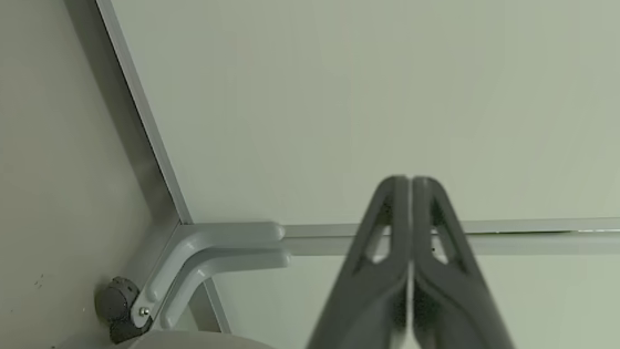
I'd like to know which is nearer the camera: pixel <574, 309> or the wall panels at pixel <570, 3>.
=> The wall panels at pixel <570, 3>.
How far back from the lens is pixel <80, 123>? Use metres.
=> 0.849m.
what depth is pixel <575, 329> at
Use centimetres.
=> 102.4cm.
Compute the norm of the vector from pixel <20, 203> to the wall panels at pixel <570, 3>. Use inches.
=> 29.5in.
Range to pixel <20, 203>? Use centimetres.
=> 73.7cm.
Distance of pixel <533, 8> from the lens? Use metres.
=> 0.667m.
